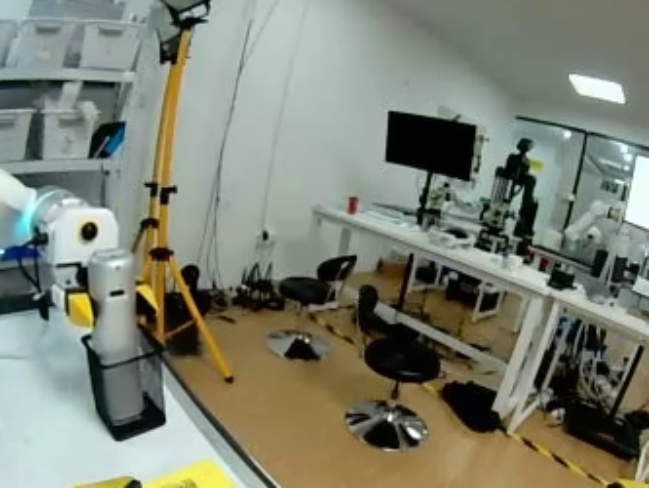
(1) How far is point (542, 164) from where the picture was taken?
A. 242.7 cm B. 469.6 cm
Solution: B
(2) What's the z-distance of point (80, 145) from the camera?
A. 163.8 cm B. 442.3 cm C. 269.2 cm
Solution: A
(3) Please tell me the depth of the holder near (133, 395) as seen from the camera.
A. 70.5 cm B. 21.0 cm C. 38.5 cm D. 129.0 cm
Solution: C
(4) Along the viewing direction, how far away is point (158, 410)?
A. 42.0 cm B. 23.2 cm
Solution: A
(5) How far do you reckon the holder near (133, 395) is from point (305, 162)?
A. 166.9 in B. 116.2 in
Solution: B
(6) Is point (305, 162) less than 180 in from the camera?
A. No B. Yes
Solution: B
